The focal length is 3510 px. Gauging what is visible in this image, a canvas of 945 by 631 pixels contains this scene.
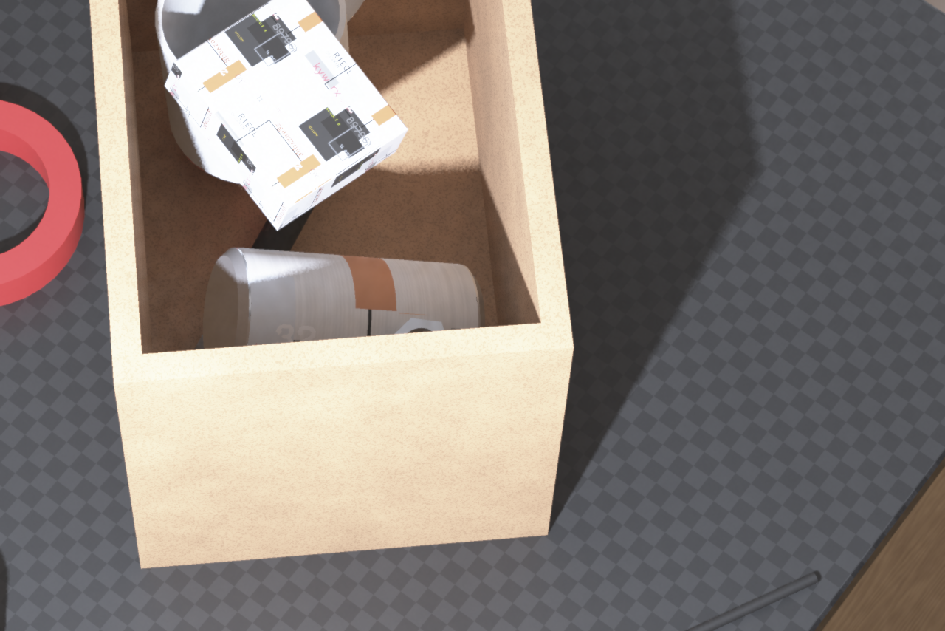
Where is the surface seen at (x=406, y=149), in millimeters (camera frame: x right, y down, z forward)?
(-34, -86, 1813)

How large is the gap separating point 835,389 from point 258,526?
305 mm

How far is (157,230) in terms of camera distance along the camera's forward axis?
5.867 feet

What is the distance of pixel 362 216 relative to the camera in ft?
5.890

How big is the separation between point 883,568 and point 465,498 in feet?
3.505

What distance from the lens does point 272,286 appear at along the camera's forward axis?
5.328 feet

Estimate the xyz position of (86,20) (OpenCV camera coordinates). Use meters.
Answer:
(-0.203, -0.155, 1.843)

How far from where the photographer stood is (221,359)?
59.85 inches

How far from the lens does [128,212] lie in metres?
1.549

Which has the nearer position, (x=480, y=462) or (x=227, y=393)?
(x=227, y=393)

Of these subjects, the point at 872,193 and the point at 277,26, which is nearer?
the point at 277,26

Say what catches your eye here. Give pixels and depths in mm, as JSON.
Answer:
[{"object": "box", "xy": [285, 108], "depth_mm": 1617}]

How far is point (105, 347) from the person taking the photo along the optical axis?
1763mm

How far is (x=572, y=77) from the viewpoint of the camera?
6.029ft

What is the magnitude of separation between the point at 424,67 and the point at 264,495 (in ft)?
0.967

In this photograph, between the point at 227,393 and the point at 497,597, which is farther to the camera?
the point at 497,597

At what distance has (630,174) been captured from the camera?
181.4 cm

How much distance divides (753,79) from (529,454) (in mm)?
306
